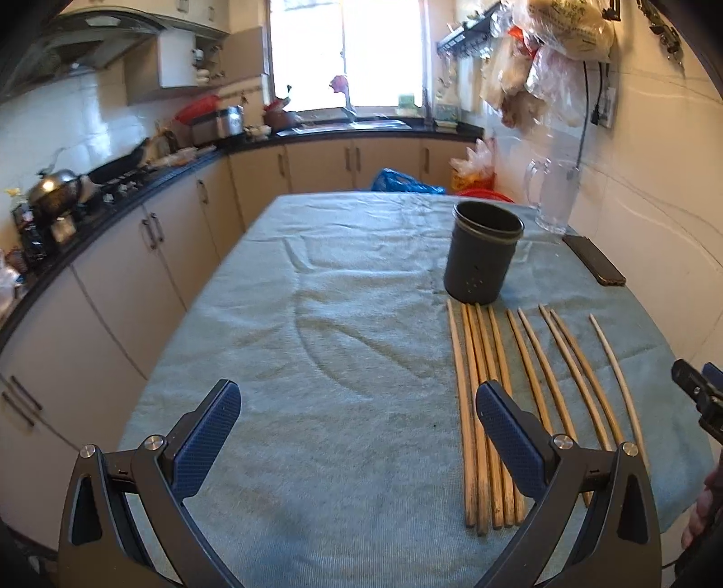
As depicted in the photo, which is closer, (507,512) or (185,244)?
(507,512)

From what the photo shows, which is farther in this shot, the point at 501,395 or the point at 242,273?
the point at 242,273

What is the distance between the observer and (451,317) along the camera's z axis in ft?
0.961

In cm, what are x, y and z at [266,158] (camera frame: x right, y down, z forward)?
(-52.1, -79.8, 135.4)

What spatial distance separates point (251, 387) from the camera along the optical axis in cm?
22.8

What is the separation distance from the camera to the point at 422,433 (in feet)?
0.640

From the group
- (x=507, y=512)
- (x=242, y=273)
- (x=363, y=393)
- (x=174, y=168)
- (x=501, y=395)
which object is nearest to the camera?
(x=501, y=395)

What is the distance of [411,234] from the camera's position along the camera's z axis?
0.445 meters

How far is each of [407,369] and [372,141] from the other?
1.381m

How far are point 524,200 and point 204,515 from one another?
1.229 metres

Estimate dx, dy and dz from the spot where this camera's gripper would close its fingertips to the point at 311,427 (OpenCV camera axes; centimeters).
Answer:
(-3.7, 6.5, 7.1)

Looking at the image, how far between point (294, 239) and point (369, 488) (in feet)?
1.245

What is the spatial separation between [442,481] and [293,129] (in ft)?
6.283

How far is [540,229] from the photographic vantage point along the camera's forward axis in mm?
480

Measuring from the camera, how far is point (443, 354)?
257mm

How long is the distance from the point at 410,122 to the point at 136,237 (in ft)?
5.682

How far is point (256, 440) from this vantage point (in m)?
0.190

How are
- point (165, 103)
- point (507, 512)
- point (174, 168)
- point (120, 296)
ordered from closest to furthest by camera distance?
point (507, 512), point (120, 296), point (174, 168), point (165, 103)

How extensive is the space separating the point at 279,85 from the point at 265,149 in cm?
79.1

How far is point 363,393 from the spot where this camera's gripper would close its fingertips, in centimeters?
10.6

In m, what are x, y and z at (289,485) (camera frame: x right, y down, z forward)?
(-0.050, 0.132, 0.163)

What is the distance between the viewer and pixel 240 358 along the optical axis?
0.254 m

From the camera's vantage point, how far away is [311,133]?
4.174 feet

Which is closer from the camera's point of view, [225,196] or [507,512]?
[507,512]

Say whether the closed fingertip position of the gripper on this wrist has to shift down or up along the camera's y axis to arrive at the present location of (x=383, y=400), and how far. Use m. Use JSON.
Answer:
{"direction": "down", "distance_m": 0.048}

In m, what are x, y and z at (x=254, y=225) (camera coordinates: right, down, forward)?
(-0.200, -0.144, 0.493)

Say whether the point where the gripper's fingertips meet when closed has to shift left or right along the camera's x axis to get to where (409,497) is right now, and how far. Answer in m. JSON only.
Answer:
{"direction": "right", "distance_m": 0.035}
